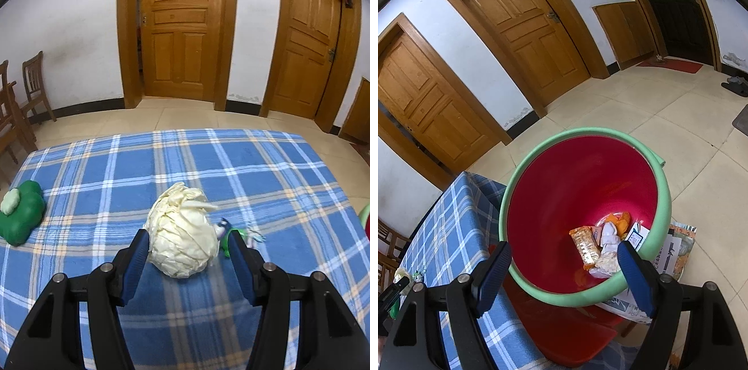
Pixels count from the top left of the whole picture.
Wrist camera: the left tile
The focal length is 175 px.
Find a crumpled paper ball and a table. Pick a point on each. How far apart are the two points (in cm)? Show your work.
Crumpled paper ball: at (182, 232), depth ≈ 11.3 cm
Table: at (278, 176), depth ≈ 21.4 cm
Offset across the image ≈ 13.0 cm
Depth offset = 21.4 − 11.3 = 10.1 cm
Distance = √(offset across the image² + depth offset²) = √(13.0² + 10.1²) = 16.5 cm
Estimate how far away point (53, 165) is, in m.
0.218
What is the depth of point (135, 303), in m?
0.115
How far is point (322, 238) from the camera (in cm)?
15.2
